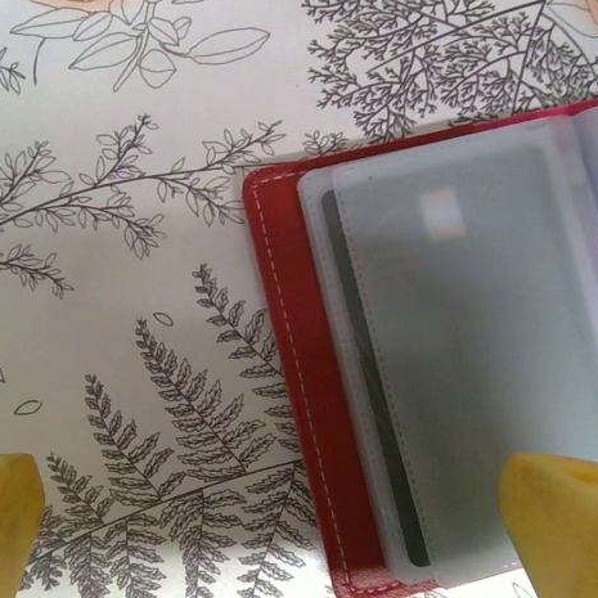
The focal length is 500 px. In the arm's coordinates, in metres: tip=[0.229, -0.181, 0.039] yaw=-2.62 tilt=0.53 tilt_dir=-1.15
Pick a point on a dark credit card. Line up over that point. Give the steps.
Dark credit card: at (374, 398)
Where the gripper would land: (282, 441)
Offset right in the image ≈ 0.021 m
Offset up in the image ≈ 0.011 m
Image right, in the arm's axes = (cos(yaw), sin(yaw)) = (cos(-2.62), sin(-2.62)) = (-0.867, -0.498)
Image up, in the arm's axes = (-sin(yaw), cos(yaw)) = (0.498, -0.867)
Move = offset right × image right + offset up × image up = 0.021 × (-0.867, -0.498) + 0.011 × (0.498, -0.867) = (-0.013, -0.020) m
Target = tip + move = (0.229, -0.181) + (-0.013, -0.020) = (0.216, -0.201) m
Distance to move = √((-0.013)² + (-0.020)²) = 0.024 m
Lined up before the move (within 0.02 m)? 0.024 ≥ 0.02, so no
